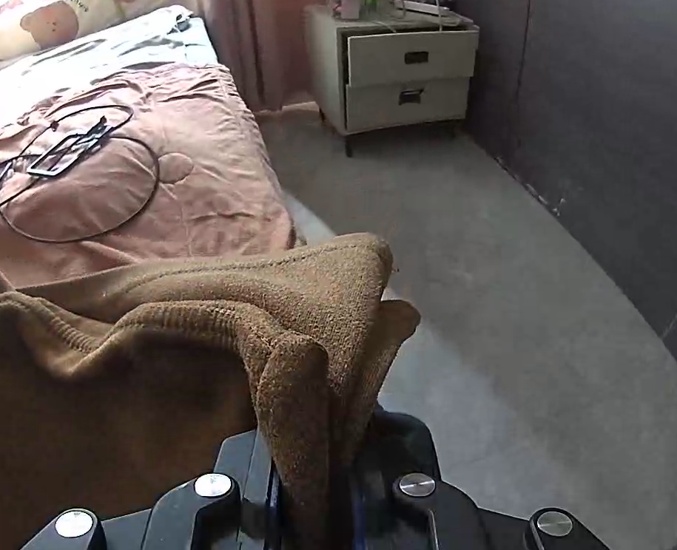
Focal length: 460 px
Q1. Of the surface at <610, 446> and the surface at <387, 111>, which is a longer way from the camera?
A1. the surface at <387, 111>

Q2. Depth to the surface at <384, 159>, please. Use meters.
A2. about 1.573 meters

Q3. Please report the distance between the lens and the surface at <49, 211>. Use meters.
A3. about 0.473 meters

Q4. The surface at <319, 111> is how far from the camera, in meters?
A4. about 1.671 meters

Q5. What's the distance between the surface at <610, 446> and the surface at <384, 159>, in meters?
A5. about 1.141 meters

